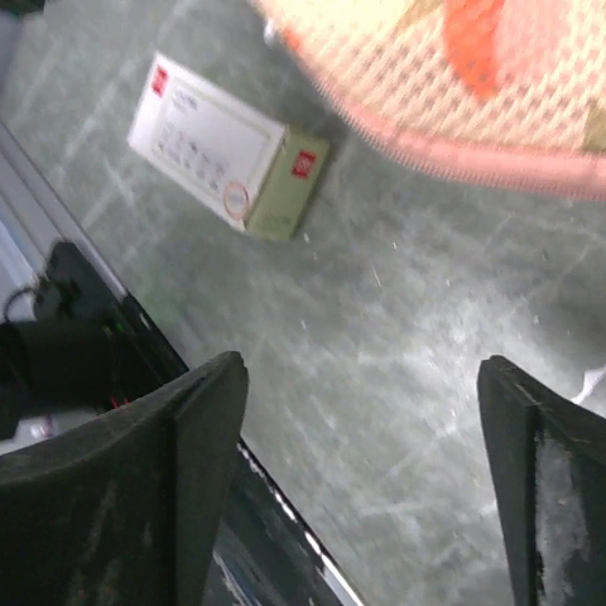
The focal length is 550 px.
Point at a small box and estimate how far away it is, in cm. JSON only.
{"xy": [236, 157], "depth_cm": 25.9}
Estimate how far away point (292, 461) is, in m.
0.29
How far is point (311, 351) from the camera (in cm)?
28.2
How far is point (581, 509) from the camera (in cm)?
7.3
